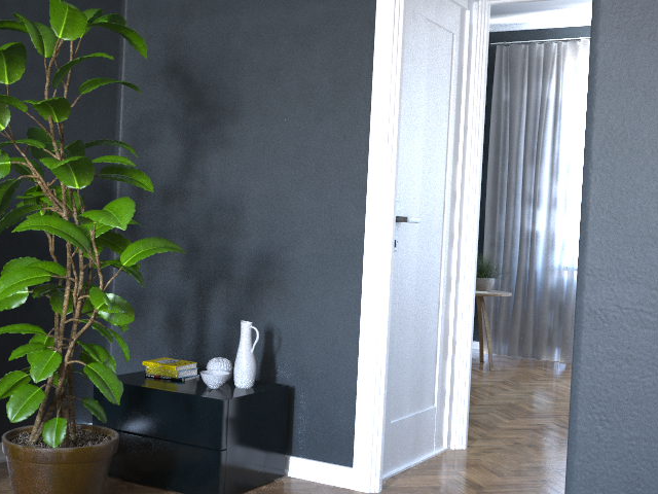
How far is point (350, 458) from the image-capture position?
3.71 meters

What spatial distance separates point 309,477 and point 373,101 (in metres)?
1.56

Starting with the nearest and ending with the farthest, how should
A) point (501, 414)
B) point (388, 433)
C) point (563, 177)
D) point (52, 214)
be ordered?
1. point (52, 214)
2. point (388, 433)
3. point (501, 414)
4. point (563, 177)

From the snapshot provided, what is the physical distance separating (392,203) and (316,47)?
0.75 meters

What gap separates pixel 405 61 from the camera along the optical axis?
383 centimetres

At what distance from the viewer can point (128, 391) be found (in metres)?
3.61

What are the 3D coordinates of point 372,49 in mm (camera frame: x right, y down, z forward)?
(176, -794, 3681)

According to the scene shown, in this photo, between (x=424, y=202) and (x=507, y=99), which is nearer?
(x=424, y=202)

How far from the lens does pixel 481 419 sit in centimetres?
522

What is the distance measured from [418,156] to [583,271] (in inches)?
77.2

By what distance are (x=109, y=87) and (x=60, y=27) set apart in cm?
132

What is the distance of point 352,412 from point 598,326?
1762 mm

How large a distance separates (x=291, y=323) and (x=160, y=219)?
846mm

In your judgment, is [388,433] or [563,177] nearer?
[388,433]

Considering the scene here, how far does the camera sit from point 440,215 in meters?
4.26

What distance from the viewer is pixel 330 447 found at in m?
3.76

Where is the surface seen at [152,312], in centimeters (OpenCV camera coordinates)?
(-82, 30, 424)

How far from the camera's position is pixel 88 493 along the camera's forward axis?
2975 millimetres

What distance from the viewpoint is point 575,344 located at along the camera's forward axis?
2129mm

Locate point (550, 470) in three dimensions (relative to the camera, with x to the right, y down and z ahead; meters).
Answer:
(1.00, 1.01, 4.12)

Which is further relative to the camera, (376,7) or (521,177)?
(521,177)

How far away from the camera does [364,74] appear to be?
3698mm

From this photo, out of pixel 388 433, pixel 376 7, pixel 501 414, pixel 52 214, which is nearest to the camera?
pixel 52 214
